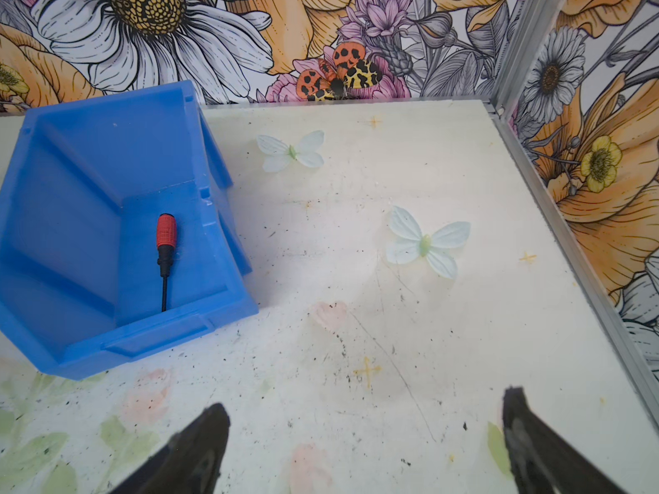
end effector proximity winner the screwdriver vs the blue bin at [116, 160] ... the screwdriver
